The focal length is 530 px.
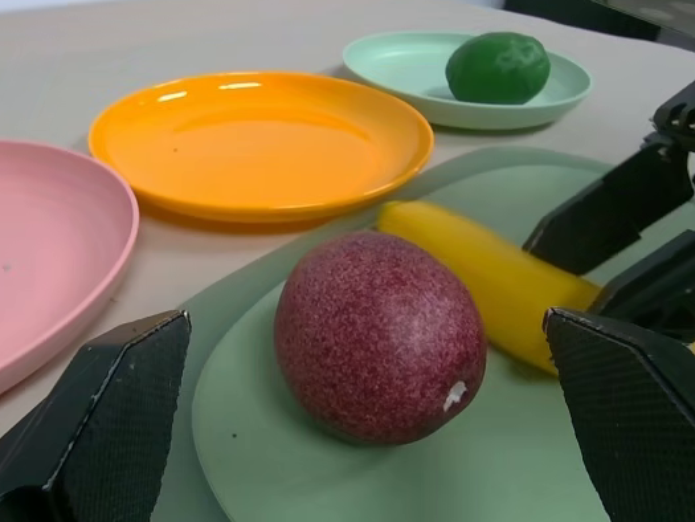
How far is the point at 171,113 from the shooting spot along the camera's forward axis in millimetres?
351

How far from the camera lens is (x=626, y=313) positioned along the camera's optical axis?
0.143 metres

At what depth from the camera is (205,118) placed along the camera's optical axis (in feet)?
1.178

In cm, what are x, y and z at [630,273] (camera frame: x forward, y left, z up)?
(14.9, -7.9, -0.4)

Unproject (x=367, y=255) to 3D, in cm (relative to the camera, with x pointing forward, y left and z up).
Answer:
(15.4, -0.6, 0.2)

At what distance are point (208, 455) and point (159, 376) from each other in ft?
0.246

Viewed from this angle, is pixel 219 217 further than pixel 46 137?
No

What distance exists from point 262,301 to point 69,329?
2.76 inches

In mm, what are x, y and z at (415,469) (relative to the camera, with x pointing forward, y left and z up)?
(151, -20, -61)

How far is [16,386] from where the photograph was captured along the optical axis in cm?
17.0

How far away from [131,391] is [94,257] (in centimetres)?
16.8

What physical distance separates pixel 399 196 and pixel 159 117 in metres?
0.176

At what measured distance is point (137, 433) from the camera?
73 mm

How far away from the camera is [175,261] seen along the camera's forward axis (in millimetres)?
233

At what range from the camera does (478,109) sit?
0.355 metres

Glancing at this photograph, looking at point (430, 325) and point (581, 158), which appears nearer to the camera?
point (430, 325)

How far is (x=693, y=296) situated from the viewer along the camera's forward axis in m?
0.136

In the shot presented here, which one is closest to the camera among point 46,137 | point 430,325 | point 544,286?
point 430,325

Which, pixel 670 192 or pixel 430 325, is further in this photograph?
pixel 670 192

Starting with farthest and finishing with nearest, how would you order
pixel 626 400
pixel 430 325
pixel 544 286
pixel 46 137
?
pixel 46 137 > pixel 544 286 > pixel 430 325 > pixel 626 400

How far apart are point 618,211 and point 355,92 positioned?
229 millimetres

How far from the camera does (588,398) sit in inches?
3.47

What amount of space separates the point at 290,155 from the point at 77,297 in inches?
6.53
